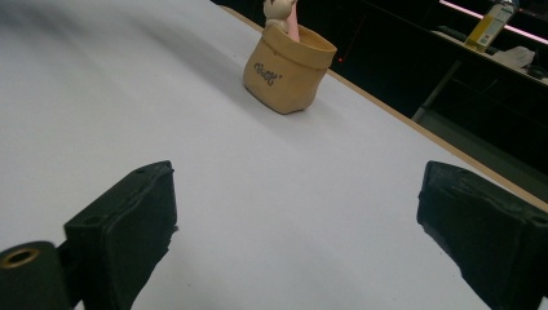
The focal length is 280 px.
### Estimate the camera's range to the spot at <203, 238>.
15.9 centimetres.

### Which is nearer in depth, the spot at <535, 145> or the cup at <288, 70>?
The cup at <288, 70>.

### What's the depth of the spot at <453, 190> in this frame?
7.8 centimetres.

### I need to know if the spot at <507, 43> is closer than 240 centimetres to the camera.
Yes.

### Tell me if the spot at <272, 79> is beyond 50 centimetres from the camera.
No.

